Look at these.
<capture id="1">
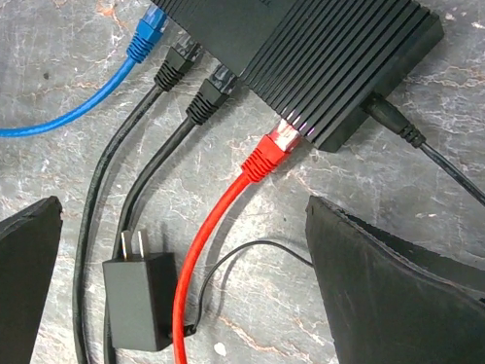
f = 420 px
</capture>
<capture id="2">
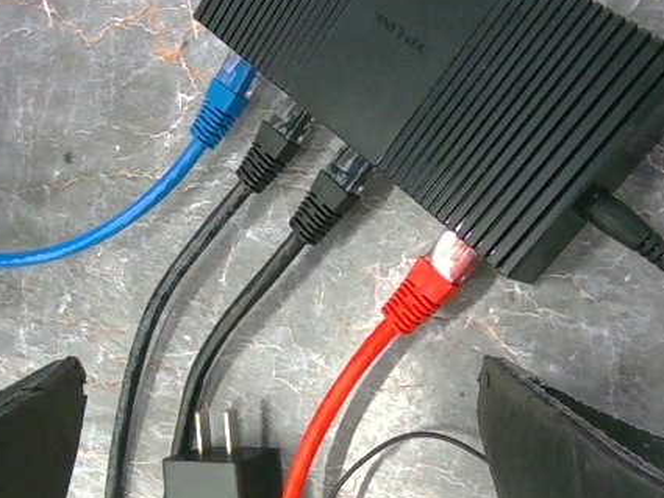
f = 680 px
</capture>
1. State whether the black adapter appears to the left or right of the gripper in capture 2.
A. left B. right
A.
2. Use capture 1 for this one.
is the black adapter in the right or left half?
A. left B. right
A.
